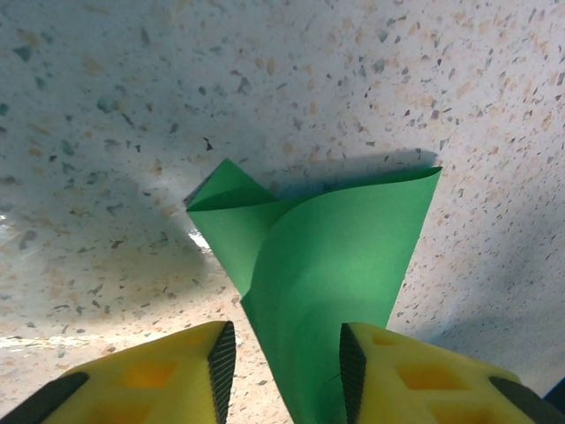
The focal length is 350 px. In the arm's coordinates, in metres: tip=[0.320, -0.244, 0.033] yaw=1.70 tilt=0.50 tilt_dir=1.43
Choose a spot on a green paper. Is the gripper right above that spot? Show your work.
Green paper: pixel (314, 264)
Where the gripper would land: (258, 290)
Offset right in the picture ≈ 0.020 m
Offset up in the picture ≈ 0.004 m
Picture right, in the arm's axes = (cos(yaw), sin(yaw)) = (cos(1.70), sin(1.70)) = (-0.129, 0.992)
Picture up, in the arm's axes = (-sin(yaw), cos(yaw)) = (-0.992, -0.129)
Move = offset right × picture right + offset up × picture up = 0.020 × (-0.129, 0.992) + 0.004 × (-0.992, -0.129) = (-0.007, 0.019) m
Target = tip + move = (0.320, -0.244) + (-0.007, 0.019) = (0.313, -0.225) m
Distance to move = √((-0.007)² + 0.019²) = 0.02025 m
Lined up (within 0.02 m)? 0.02025 ≥ 0.02, so no
